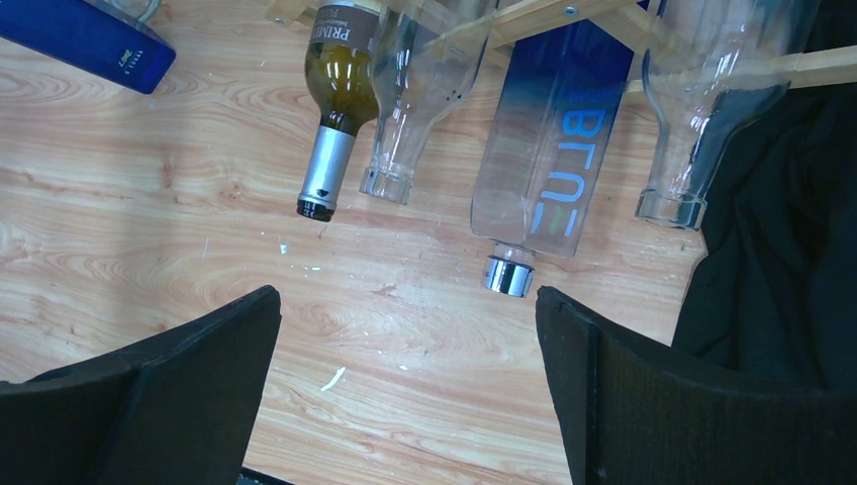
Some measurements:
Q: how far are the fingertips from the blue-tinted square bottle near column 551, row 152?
It's 8 inches.
